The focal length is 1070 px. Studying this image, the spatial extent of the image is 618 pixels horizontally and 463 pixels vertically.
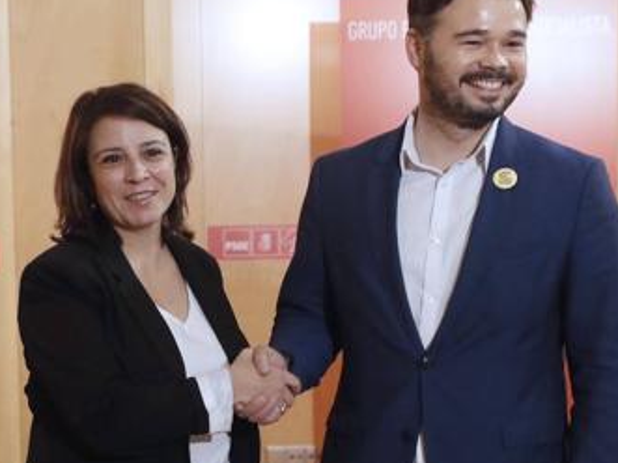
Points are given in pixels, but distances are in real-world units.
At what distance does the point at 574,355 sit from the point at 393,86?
252 centimetres

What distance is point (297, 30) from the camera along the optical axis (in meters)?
4.59

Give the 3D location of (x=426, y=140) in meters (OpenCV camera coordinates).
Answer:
(0.23, -0.17, 2.06)

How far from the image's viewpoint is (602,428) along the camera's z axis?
1.88 m

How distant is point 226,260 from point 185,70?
830mm

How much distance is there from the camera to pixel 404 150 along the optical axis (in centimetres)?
206

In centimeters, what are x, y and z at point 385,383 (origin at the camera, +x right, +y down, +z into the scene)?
(14, 28, 195)

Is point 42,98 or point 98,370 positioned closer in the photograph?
point 98,370

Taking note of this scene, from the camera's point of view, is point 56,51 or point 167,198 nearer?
point 167,198

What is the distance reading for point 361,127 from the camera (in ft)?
14.3

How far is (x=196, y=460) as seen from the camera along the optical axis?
6.70ft

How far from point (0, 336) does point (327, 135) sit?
1600 mm

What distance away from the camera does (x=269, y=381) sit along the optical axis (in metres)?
2.05

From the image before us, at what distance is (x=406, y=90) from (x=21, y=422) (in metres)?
2.16

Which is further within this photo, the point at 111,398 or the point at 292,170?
the point at 292,170

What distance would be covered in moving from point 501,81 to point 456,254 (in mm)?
325

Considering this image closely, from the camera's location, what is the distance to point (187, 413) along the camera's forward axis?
192 centimetres

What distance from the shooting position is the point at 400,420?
193 cm

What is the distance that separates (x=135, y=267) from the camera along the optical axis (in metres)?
2.13

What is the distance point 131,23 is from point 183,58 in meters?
0.27

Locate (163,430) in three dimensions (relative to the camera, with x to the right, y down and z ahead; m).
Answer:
(-0.26, 0.35, 1.90)
